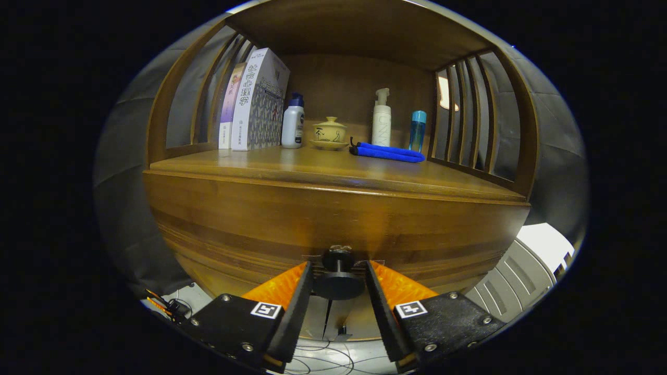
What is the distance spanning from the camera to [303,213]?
0.126m

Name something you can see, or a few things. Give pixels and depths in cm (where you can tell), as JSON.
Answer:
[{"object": "saucer", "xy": [329, 146], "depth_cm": 32.9}, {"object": "folded blue umbrella", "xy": [388, 151], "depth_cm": 29.5}, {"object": "white pump bottle", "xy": [381, 120], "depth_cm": 34.1}, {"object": "countertop", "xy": [291, 167]}, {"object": "blue cap", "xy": [297, 101], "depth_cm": 28.9}, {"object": "blue bottle", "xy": [418, 130], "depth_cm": 33.7}]

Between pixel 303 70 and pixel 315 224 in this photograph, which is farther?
pixel 303 70

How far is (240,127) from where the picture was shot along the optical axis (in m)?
0.231

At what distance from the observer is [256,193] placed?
0.121 m

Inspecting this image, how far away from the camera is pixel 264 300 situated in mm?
73

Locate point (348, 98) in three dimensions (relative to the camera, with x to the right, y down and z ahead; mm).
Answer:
(29, -297, 393)

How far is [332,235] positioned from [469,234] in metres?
0.143

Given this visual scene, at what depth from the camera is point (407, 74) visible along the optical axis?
1.160 ft

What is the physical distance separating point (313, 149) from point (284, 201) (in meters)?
0.249

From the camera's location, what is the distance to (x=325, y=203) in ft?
0.405

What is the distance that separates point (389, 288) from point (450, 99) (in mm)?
476

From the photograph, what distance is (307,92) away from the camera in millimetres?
384

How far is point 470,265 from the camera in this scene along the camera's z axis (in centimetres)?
15.2

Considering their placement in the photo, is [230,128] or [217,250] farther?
[230,128]

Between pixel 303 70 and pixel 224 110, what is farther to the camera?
pixel 303 70

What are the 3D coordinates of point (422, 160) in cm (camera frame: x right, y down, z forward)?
(16.1, -7.5, 29.2)

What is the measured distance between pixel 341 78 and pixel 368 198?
1.461 ft
